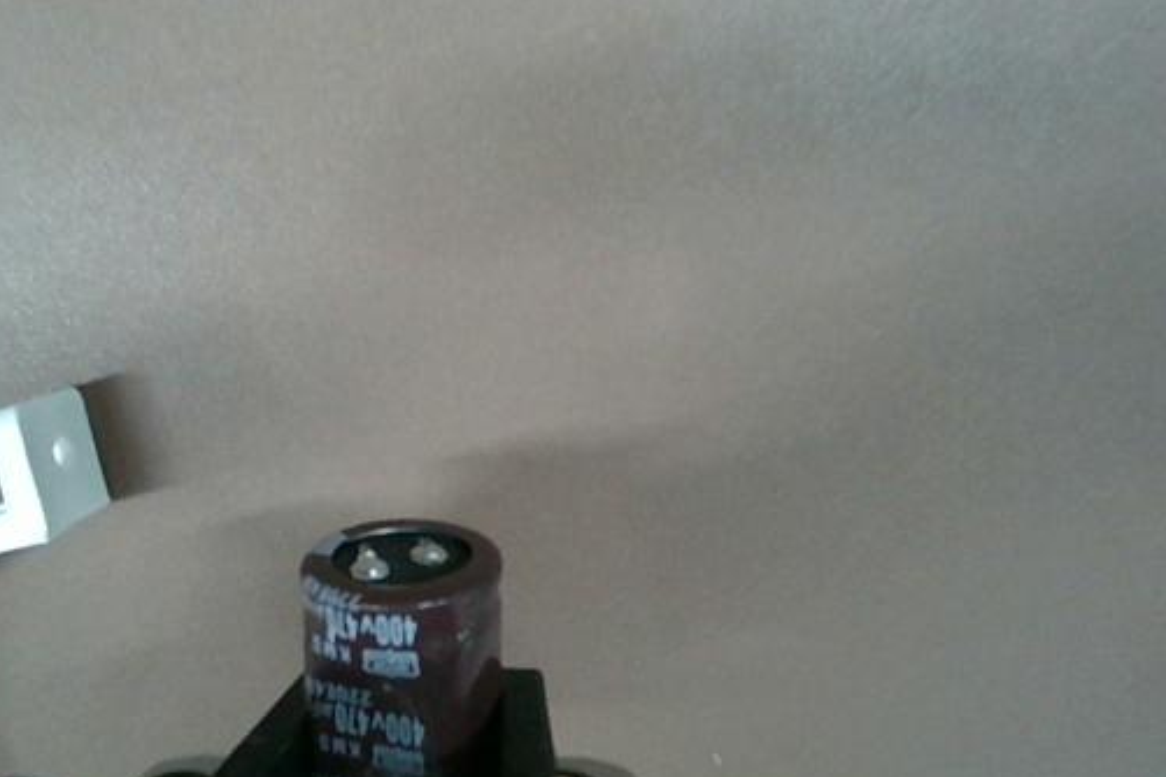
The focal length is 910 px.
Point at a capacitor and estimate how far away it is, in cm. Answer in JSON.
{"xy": [401, 715], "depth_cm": 12.3}
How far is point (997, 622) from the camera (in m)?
0.193
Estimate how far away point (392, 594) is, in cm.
12.0
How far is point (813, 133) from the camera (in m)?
0.170
